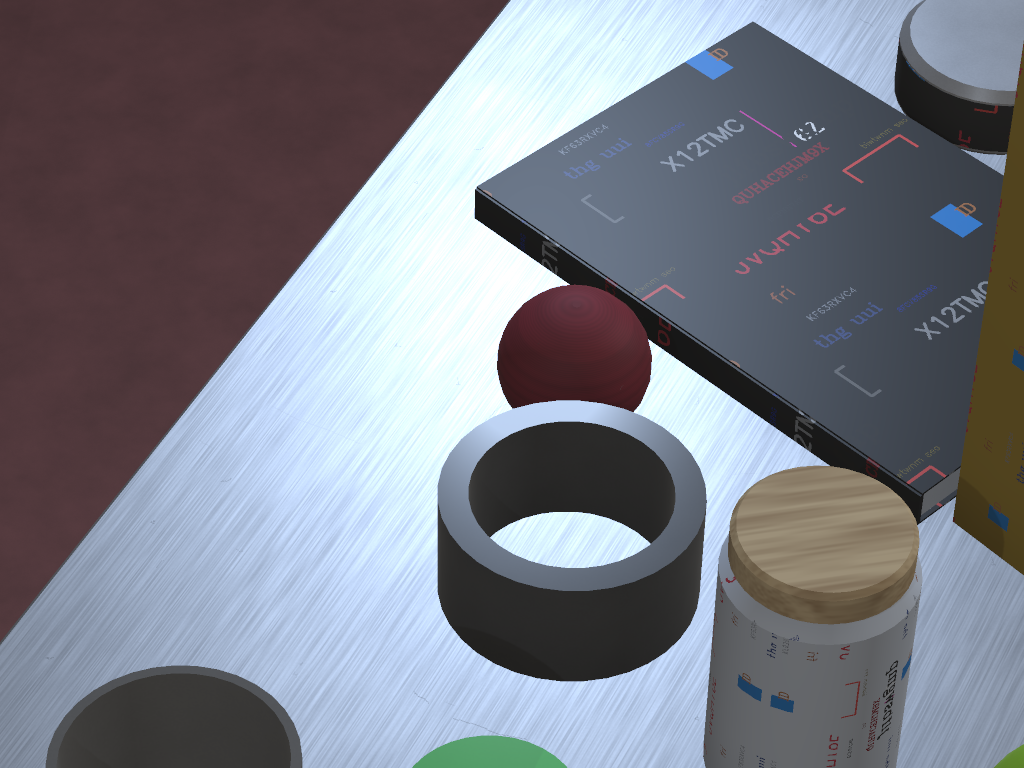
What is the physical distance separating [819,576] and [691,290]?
0.28 m

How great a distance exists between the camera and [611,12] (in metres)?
1.55

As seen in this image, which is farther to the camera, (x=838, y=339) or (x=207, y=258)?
(x=207, y=258)

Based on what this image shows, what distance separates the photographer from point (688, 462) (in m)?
1.27

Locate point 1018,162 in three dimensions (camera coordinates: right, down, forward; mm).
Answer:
(175, -77, 1187)

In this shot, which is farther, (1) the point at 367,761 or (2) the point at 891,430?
(2) the point at 891,430

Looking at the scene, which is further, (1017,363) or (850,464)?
(850,464)

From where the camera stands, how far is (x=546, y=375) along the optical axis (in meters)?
1.30

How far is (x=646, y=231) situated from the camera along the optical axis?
1.41 m

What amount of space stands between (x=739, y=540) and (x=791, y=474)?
0.04 m

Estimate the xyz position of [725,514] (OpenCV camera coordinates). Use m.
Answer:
(0.082, 0.050, 1.316)

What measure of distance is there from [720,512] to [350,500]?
142 mm

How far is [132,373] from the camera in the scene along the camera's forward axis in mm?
2751

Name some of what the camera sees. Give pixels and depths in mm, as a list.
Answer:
- book (781, 250): 1403 mm

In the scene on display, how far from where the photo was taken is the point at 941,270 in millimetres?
1396

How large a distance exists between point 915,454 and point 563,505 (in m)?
0.14

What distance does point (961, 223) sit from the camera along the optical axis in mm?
1417

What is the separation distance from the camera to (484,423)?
50.43 inches
